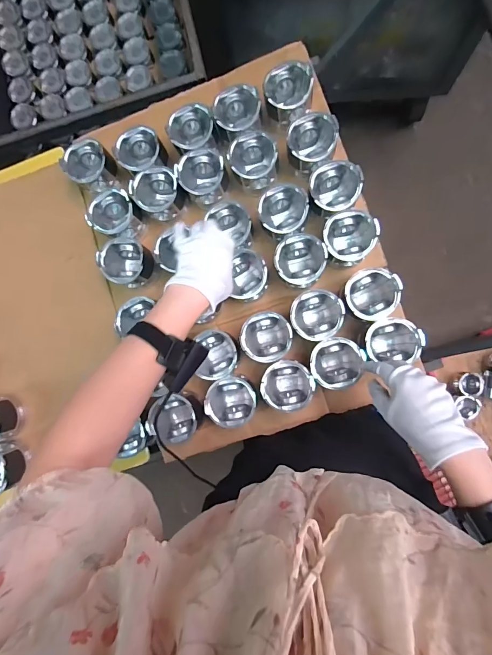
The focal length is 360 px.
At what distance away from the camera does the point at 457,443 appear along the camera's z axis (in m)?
0.38

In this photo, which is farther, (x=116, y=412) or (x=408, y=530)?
(x=116, y=412)

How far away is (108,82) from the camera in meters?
1.20

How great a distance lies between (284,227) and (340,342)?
0.21m

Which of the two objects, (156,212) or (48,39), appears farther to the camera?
(48,39)

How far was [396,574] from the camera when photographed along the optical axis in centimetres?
20.6

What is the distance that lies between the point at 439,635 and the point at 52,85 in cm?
162.0

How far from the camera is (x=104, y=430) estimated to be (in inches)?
14.54

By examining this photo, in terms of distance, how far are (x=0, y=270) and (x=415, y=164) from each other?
1462 mm

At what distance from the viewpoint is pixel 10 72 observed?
1.22 meters

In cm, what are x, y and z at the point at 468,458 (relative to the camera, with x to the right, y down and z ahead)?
(23.8, 14.0, 38.2)

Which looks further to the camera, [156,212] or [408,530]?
[156,212]

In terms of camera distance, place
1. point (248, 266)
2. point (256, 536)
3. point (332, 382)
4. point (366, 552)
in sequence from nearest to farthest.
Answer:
1. point (366, 552)
2. point (256, 536)
3. point (332, 382)
4. point (248, 266)

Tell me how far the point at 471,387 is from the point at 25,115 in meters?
1.82

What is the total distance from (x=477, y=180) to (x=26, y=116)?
1.66 m

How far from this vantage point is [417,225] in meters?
1.46

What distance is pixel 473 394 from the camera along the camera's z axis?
1266 millimetres

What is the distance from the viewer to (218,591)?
8.83 inches

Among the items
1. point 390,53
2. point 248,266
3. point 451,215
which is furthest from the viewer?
point 451,215

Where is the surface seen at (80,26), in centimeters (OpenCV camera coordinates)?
(-56.0, -101.8, 120.3)

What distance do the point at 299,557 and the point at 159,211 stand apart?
56.3 centimetres

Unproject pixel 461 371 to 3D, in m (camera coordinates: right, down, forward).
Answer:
(0.769, 0.158, 1.276)

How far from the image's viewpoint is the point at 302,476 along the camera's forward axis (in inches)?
13.90
